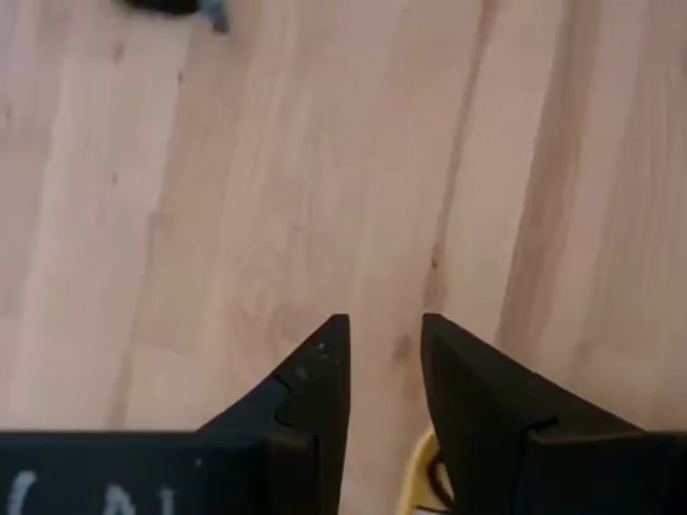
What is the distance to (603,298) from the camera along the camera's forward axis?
0.897 ft

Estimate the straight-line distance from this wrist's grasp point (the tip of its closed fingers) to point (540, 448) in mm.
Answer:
57

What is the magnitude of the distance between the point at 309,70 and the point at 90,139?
0.16m

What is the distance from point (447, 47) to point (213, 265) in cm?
20.3

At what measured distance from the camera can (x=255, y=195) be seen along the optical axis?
304mm

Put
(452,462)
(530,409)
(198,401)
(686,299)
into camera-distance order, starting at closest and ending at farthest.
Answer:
(530,409) < (452,462) < (686,299) < (198,401)

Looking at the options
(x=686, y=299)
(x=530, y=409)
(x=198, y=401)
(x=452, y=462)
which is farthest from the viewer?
(x=198, y=401)

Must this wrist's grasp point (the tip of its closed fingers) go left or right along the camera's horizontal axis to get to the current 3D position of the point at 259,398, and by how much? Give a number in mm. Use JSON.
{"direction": "left", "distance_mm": 22}

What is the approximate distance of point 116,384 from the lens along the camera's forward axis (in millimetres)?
314

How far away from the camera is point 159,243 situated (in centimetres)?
31.2

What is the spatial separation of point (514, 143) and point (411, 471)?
0.694 ft

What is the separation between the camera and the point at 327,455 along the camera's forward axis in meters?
0.07

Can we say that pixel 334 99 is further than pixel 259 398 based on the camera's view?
Yes

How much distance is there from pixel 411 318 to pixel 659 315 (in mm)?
144

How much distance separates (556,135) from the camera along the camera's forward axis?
0.28m

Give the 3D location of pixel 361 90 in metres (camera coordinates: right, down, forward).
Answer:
(0.011, -0.106, 0.296)

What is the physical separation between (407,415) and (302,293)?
100 mm

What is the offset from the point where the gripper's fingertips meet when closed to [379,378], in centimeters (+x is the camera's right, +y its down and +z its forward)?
(1.3, 5.6, 18.1)

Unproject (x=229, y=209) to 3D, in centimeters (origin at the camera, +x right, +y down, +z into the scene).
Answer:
(-7.5, -3.2, 30.6)

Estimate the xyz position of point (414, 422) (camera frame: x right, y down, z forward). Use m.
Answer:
(0.044, 0.103, 0.287)

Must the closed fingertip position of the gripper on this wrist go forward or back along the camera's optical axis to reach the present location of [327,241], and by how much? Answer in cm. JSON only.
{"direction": "forward", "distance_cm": 18.7}

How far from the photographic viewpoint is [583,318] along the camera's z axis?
275 millimetres

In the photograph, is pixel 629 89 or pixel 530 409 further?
pixel 629 89

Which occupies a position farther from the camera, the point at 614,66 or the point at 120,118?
the point at 120,118

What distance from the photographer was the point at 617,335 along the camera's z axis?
272 millimetres

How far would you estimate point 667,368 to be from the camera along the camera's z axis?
0.27 metres

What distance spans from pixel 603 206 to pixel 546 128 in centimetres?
5.8
